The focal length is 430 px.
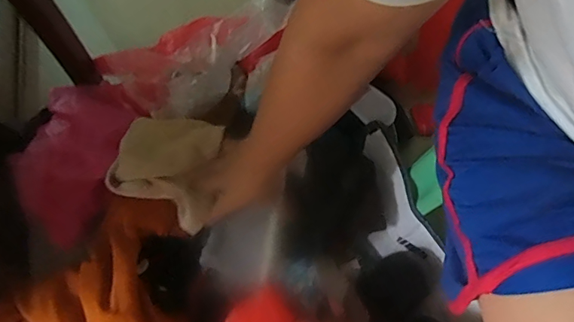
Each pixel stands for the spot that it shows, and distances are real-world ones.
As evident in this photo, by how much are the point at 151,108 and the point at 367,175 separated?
0.341 meters

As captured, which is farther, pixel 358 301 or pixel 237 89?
pixel 237 89

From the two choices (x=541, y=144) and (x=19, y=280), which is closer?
(x=541, y=144)

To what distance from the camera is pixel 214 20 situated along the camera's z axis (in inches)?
30.19

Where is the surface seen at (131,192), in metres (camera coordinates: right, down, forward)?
(-0.214, 0.043, 0.590)

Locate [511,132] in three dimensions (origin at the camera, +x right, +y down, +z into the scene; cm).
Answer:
(14.9, -1.9, 28.5)

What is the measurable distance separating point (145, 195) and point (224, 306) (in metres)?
0.188

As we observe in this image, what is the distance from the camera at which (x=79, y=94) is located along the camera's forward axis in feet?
2.170

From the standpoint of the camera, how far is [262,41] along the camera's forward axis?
2.207ft

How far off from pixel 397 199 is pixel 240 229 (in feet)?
0.750

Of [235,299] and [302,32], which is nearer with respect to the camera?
[302,32]

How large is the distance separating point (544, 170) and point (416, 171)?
32.2 centimetres

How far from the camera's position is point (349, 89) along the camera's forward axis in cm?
34.8

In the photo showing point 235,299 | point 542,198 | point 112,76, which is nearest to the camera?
point 542,198

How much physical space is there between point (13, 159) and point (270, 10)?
1.441 feet

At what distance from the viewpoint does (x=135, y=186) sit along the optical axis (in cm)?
58.8

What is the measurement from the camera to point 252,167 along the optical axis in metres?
0.477

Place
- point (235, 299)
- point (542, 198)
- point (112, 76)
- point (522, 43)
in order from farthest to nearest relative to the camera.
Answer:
point (112, 76), point (235, 299), point (522, 43), point (542, 198)

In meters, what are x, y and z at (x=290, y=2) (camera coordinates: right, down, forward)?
(0.005, -0.247, 0.668)

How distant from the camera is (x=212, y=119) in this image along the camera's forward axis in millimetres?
664

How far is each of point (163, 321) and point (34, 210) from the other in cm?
25.3

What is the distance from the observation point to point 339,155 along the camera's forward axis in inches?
24.85

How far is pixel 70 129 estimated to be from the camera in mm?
629
